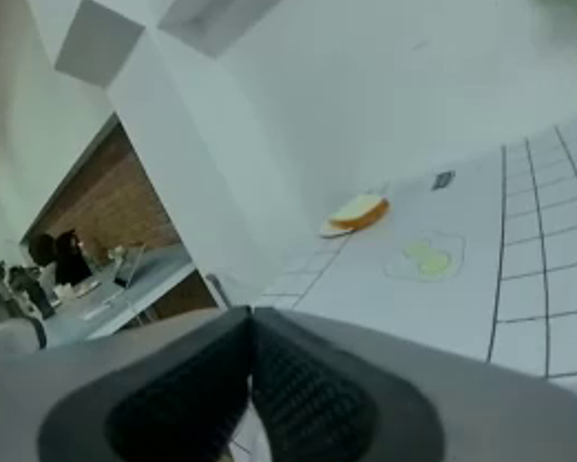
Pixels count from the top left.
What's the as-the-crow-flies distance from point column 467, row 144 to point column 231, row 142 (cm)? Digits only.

64.8

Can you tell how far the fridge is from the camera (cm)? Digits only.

not in this picture

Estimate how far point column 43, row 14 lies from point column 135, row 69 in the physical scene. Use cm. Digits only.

45.6

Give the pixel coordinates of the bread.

column 357, row 215

